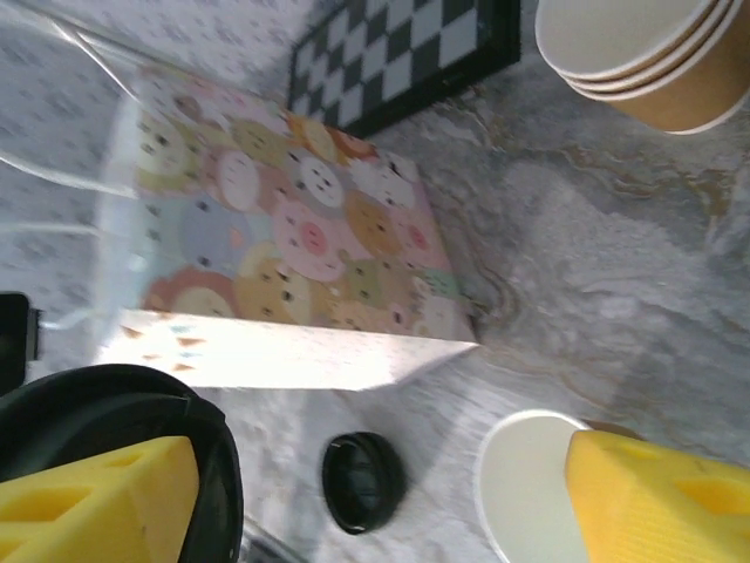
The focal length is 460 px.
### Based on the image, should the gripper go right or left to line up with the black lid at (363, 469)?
left

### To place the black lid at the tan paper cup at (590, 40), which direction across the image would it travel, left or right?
right

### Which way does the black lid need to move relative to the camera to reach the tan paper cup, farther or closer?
closer

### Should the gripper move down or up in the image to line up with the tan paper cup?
up

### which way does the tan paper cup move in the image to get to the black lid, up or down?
down

